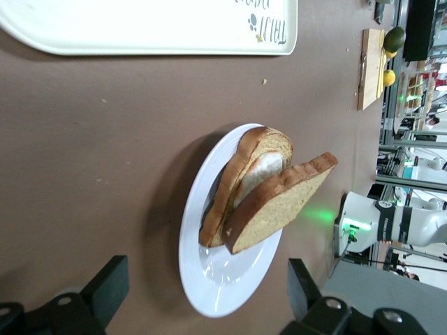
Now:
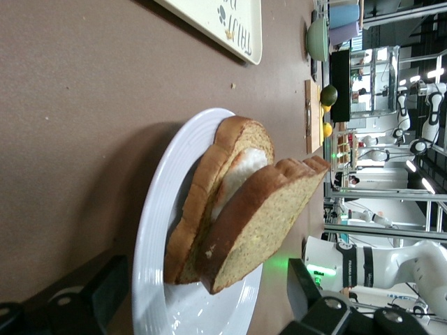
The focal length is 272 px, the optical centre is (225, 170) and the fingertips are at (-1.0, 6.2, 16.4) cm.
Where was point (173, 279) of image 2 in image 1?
[207, 244]
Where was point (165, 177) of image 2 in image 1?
[199, 186]
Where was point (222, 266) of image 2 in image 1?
[236, 241]
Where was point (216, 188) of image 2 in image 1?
[237, 186]
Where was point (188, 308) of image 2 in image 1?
[217, 261]
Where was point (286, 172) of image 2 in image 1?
[285, 181]
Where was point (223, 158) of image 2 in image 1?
[242, 166]
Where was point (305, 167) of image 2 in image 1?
[305, 174]
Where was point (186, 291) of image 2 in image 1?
[217, 250]
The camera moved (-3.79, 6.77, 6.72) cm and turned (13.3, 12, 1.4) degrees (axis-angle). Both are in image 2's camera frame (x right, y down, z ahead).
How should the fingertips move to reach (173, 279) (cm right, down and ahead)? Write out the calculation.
Same point in image 1: (207, 244)
Lens distortion: small
Corrected for the turn = (207, 244) rotated by (-13.3, -12, -1.4) degrees = (146, 324)
Disparity in y = 324 − 279 = 45 px
Pixels from centre = 324 − 170 = 154 px
Depth = (focal length × move down − pixels from centre × move ahead) ÷ disparity = (272 × 6.77 − 154 × 6.72) ÷ 45 = (1841.44 − 1034.88) ÷ 45 = 806.56 ÷ 45 = 17.9 cm
Right of the camera = (x − centre x) × depth ÷ focal length = (173 − 225) × 17.9 ÷ 272 = -3.4 cm
Down from the camera = (y − centre y) × depth ÷ focal length = (279 − 170) × 17.9 ÷ 272 = 7.2 cm
Offset = (right, down, depth) − fingertips = (-3.4, 7.2, 17.9) − (-1.0, 6.2, 16.4) = (-2.4, 1.0, 1.5) cm
Between the fingers? maybe
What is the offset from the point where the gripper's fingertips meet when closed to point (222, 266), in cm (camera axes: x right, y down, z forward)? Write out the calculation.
Same point in image 1: (236, 241)
Lens distortion: small
Corrected for the turn = (236, 241) rotated by (-13.3, -12, -1.4) degrees = (179, 316)
Disparity in y = 316 − 266 = 50 px
Pixels from centre = 316 − 170 = 146 px
Depth = (focal length × move down − pixels from centre × move ahead) ÷ disparity = (272 × 6.77 − 146 × 6.72) ÷ 50 = (1841.44 − 981.12) ÷ 50 = 860.32 ÷ 50 = 17.2 cm
Right of the camera = (x − centre x) × depth ÷ focal length = (222 − 225) × 17.2 ÷ 272 = -0.2 cm
Down from the camera = (y − centre y) × depth ÷ focal length = (266 − 170) × 17.2 ÷ 272 = 6.1 cm
Offset = (right, down, depth) − fingertips = (-0.2, 6.1, 17.2) − (-1.0, 6.2, 16.4) = (0.8, -0.1, 0.8) cm
Between the fingers? maybe
